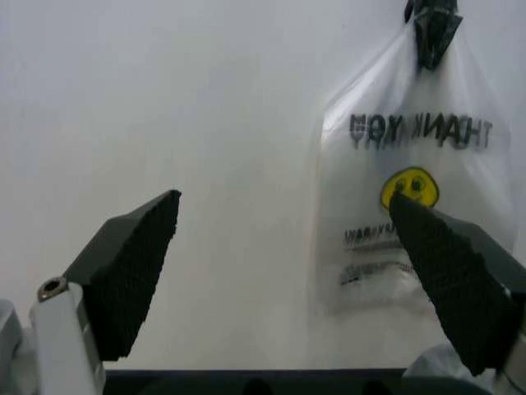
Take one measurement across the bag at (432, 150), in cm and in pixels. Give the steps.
Physical size ~ 29.4 cm
Edge pixels: (320, 157), (509, 146)
Apparent size = sqrt((509 - 320)**2 + (157 - 146)**2) = 189 px
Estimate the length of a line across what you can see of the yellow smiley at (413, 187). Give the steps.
Physical size ~ 9.0 cm
Edge pixels: (382, 189), (437, 186)
Apparent size = sqrt((437 - 382)**2 + (189 - 186)**2) = 55 px
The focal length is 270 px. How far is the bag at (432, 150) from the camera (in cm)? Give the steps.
Depth = focal length * physical size / apparent size = 270 * 29.4 / 189 = 42.0 cm
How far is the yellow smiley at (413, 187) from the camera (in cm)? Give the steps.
Depth = focal length * physical size / apparent size = 270 * 9.0 / 55 = 44.2 cm
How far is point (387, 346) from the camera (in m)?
0.555
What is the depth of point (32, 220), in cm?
45.7
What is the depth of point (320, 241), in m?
0.449
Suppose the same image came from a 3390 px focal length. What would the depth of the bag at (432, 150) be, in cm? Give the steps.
Depth = focal length * physical size / apparent size = 3390 * 29.4 / 189 = 527.3 cm
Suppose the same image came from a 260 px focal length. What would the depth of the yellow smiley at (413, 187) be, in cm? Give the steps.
Depth = focal length * physical size / apparent size = 260 * 9.0 / 55 = 42.5 cm
